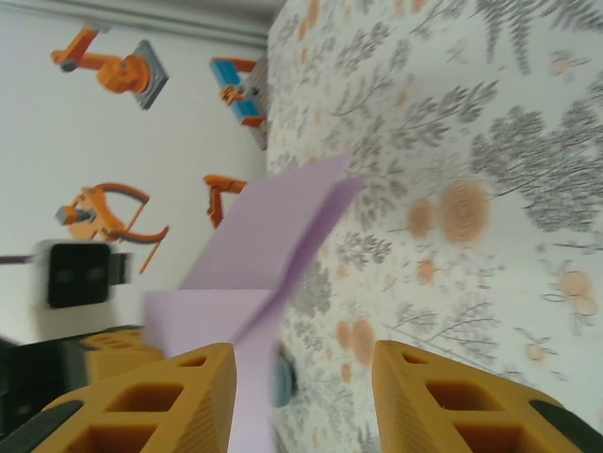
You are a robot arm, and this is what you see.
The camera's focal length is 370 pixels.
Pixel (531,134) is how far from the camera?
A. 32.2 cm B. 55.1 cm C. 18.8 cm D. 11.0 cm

C. 18.8 cm

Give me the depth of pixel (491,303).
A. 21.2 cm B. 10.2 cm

A. 21.2 cm

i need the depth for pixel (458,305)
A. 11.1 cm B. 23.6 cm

B. 23.6 cm

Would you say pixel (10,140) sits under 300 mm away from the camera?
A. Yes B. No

B. No

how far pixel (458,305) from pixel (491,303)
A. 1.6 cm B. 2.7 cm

B. 2.7 cm

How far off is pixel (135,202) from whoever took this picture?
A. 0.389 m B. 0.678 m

B. 0.678 m

